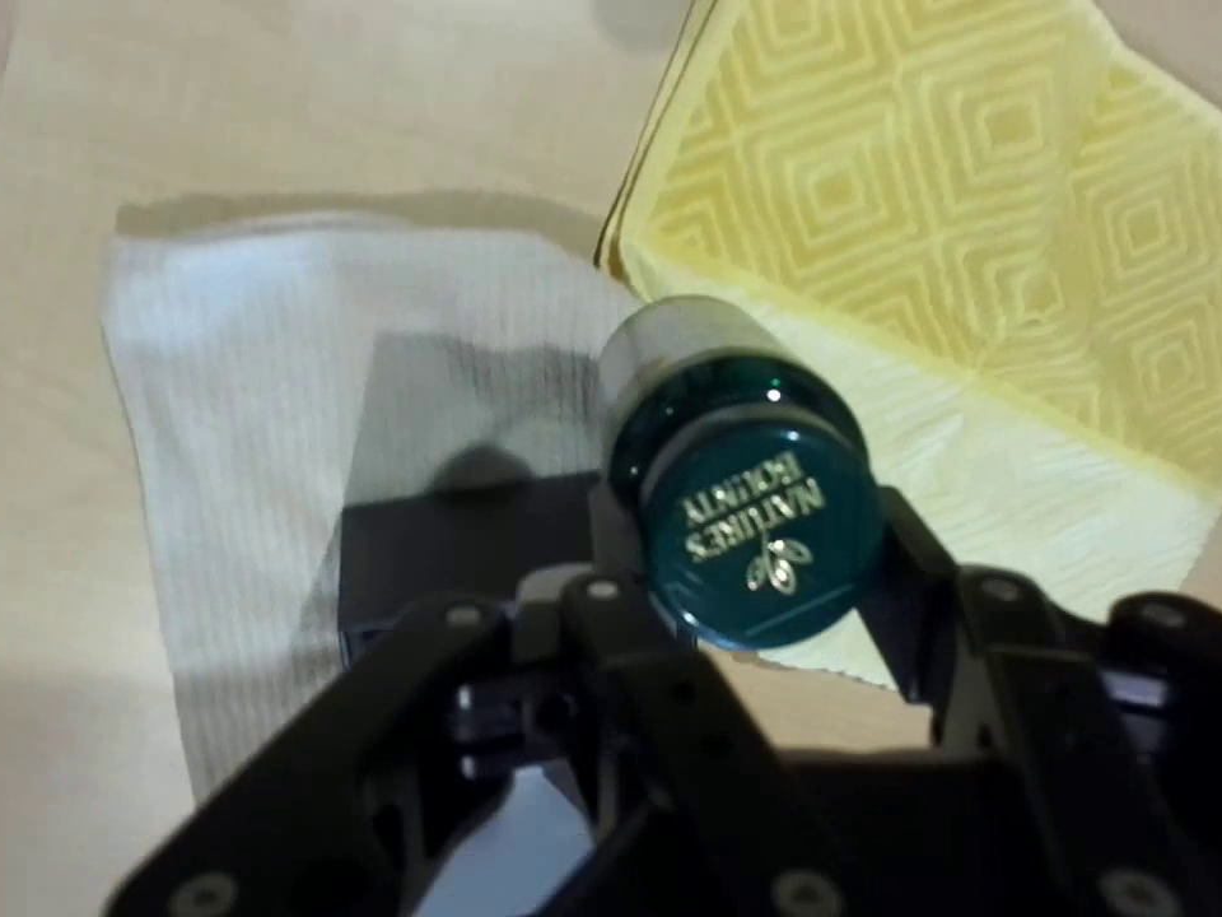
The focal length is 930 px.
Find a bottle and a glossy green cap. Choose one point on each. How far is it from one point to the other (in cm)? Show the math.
Bottle: pixel (737, 462), depth ≈ 14.7 cm
Glossy green cap: pixel (760, 513), depth ≈ 14.9 cm
Offset in the image plane ≈ 0.9 cm
Depth offset = 14.9 − 14.7 = 0.2 cm
Total distance = √(offset in the image plane² + depth offset²) = √(0.9² + 0.2²) = 0.9 cm
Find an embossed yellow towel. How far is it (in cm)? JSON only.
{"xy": [1049, 263], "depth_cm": 44.1}
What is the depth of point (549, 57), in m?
0.376
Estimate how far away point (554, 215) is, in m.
0.394
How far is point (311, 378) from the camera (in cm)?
38.1
